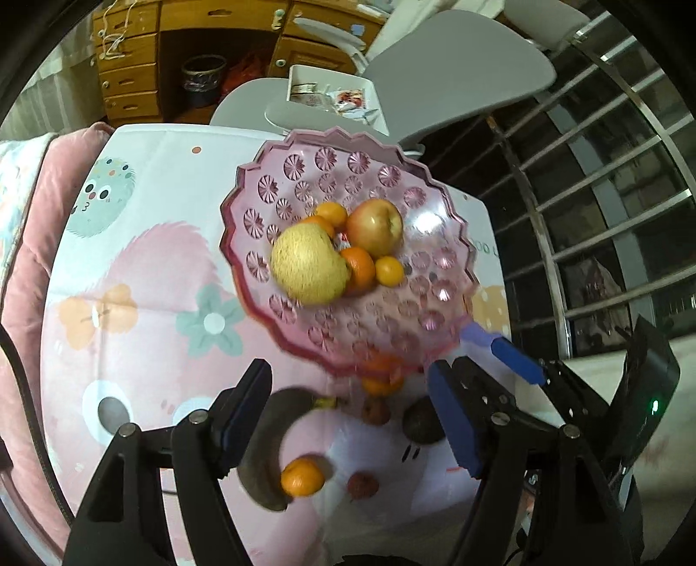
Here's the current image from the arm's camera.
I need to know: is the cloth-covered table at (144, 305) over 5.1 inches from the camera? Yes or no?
Yes.
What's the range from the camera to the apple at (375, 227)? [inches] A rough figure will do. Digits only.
10
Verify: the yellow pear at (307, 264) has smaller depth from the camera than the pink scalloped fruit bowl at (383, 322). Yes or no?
Yes.
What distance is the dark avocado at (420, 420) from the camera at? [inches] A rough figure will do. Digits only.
9
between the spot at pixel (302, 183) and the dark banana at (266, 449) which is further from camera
spot at pixel (302, 183)
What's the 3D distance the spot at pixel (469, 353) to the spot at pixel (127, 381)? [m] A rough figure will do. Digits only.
0.41
